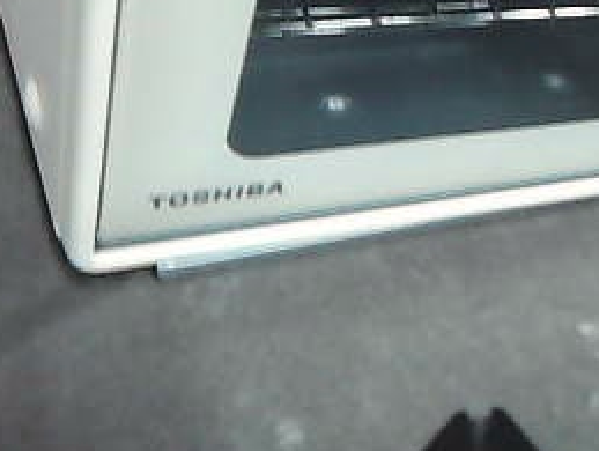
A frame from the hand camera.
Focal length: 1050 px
The photo places the spot at pixel [364, 415] at a depth of 358 mm.
Along the camera's viewing axis, the spot at pixel [334, 186] is 348 mm out.
Between the spot at pixel [468, 294] and the spot at pixel [223, 126], the greater distance from the camera belongs to the spot at pixel [468, 294].
The direct distance between the spot at pixel [149, 151] and the spot at pixel [223, 126] works out to 21 mm.
